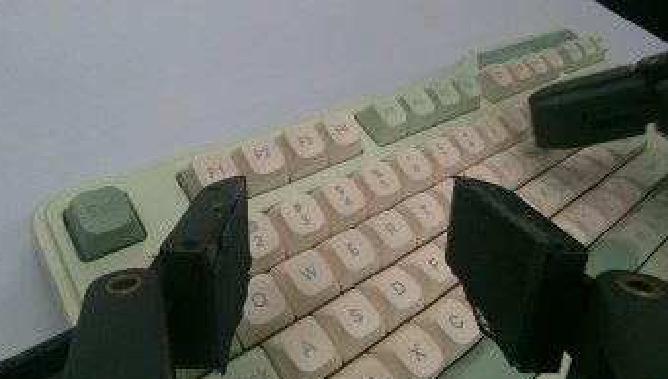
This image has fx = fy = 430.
camera-to-point at (2, 276) distance - 137 millimetres
distance between the point at (278, 268) and the point at (131, 286) - 66 millimetres
d(the point at (303, 211), the point at (2, 276)) - 106 millimetres
closer one (the point at (452, 251), the point at (303, 211)) - the point at (452, 251)
dist the point at (452, 251) to the point at (448, 180) - 82 millimetres
the point at (278, 268) range from camera - 132 millimetres
